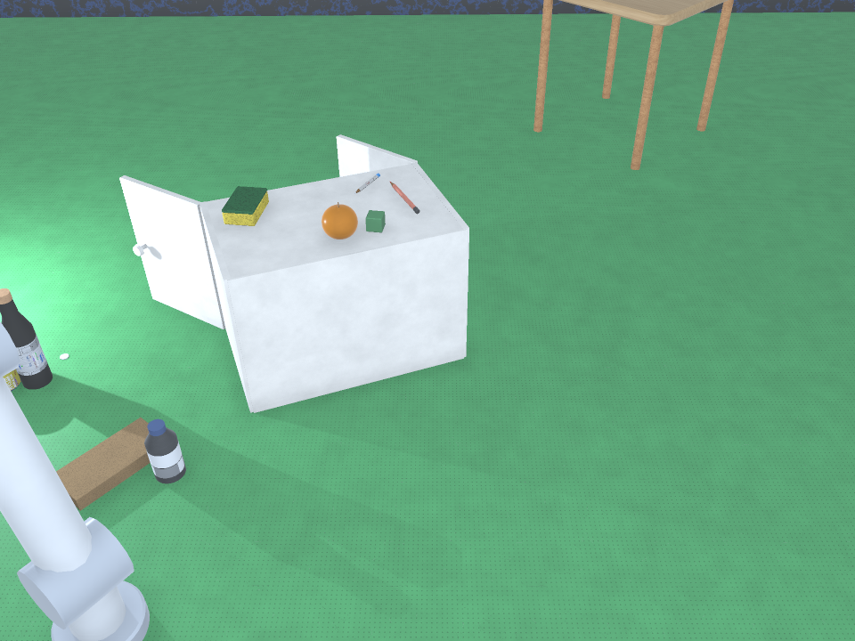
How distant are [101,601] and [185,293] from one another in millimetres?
827

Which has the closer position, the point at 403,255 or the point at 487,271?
the point at 403,255

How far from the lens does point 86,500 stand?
144.3cm

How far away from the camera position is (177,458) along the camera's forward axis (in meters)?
1.471

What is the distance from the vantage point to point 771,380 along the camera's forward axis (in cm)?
169.4

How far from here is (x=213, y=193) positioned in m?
2.345

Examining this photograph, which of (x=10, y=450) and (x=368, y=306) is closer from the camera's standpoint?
(x=10, y=450)

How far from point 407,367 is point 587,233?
0.726 metres

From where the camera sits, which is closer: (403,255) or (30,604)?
(30,604)

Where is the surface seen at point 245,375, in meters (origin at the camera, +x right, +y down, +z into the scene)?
(-0.356, 0.107, 1.572)

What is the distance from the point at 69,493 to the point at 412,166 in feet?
3.096

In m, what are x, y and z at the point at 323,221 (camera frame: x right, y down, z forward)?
(-0.194, -0.185, 1.501)

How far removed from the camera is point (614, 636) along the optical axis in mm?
1242

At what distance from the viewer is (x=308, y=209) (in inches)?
63.79

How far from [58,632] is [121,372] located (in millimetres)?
637

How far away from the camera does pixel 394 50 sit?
128.28 inches

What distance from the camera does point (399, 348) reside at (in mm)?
1673
